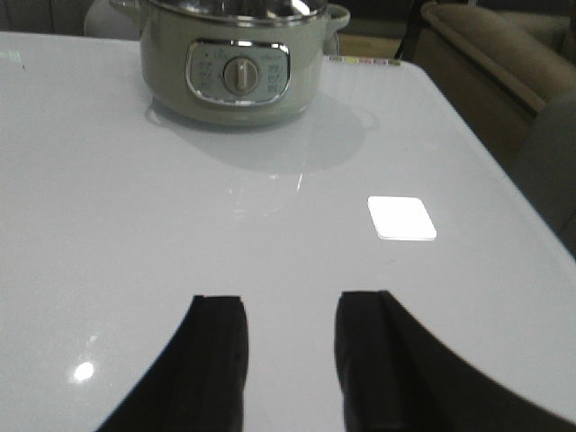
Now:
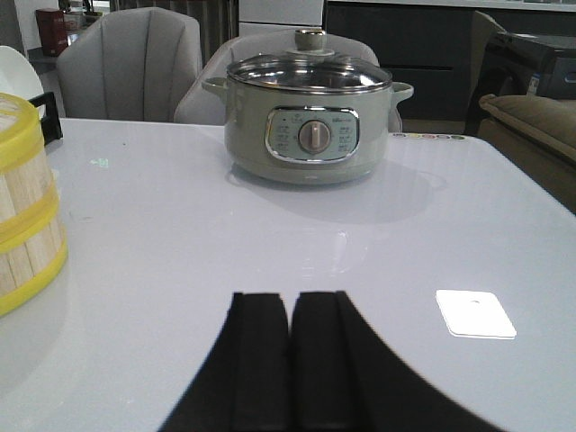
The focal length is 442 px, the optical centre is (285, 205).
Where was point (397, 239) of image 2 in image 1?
[325, 191]
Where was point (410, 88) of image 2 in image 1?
[347, 15]
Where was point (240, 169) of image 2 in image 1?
[161, 105]
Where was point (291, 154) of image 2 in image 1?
[215, 94]
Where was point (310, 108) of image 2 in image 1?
[235, 43]
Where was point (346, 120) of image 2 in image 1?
[276, 57]
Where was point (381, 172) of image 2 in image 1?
[314, 107]
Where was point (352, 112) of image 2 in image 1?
[282, 48]
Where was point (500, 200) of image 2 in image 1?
[429, 141]
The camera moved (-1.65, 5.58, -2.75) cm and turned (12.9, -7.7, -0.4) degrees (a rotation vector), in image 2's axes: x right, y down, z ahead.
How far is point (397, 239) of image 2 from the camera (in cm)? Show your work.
In image 1: (325, 191)
Lens distortion: small
With the camera's turn undone = (325, 191) rotated by (-12.9, 7.7, 0.4) degrees = (387, 293)
Shift in y = 293 - 239 = 54 px
Pixels from centre = 293 - 205 = 88 px
Depth = (focal length · move down - pixels from centre · move ahead) / shift = (442 · 5.58 - 88 · (-2.75)) / 54 = (2466.36 - (-242)) / 54 = 2708.36 / 54 = 50.2 cm
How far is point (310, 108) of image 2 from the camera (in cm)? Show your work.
In image 1: (235, 43)
Lens distortion: small
With the camera's turn undone = (235, 43) rotated by (-12.9, 7.7, 0.4) degrees = (297, 150)
Shift in y = 150 - 108 = 42 px
Pixels from centre = 150 - 205 = -55 px
Depth = (focal length · move down - pixels from centre · move ahead) / shift = (442 · 5.58 - (-55) · (-2.75)) / 42 = (2466.36 - 151.25) / 42 = 2315.11 / 42 = 55.1 cm
